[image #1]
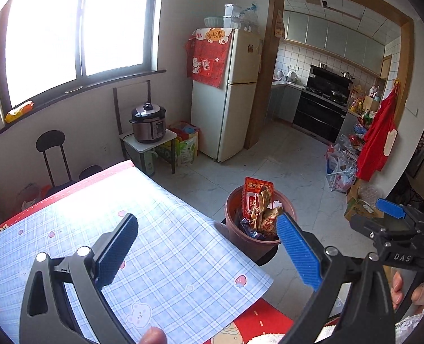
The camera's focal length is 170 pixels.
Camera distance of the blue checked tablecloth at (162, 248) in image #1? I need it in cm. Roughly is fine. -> 39 cm
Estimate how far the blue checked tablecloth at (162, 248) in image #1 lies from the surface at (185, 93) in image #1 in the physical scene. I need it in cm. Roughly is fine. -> 171 cm
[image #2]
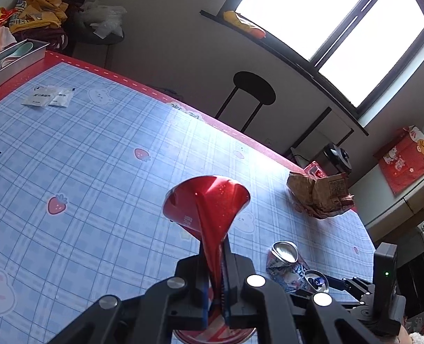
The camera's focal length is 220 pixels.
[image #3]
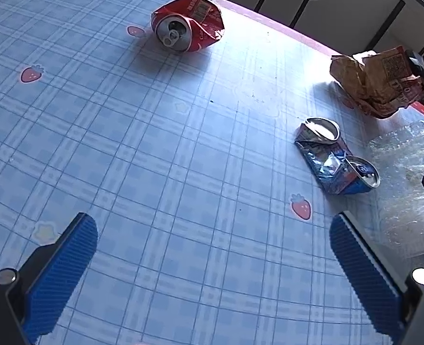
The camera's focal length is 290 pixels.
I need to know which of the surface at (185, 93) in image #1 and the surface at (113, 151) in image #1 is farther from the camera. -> The surface at (185, 93) in image #1
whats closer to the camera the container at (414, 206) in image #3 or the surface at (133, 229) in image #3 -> The surface at (133, 229) in image #3
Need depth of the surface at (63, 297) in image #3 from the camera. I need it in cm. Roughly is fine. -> 8 cm
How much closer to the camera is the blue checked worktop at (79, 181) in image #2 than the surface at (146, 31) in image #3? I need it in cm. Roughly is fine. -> 12 cm
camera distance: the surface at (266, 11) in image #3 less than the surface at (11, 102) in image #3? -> No
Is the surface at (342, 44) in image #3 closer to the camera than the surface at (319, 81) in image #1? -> Yes
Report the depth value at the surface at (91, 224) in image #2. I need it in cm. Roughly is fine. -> 22 cm
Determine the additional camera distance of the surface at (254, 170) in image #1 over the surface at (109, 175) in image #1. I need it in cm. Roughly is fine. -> 129 cm
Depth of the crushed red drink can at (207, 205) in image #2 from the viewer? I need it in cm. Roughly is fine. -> 9 cm
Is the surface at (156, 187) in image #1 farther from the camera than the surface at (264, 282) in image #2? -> Yes
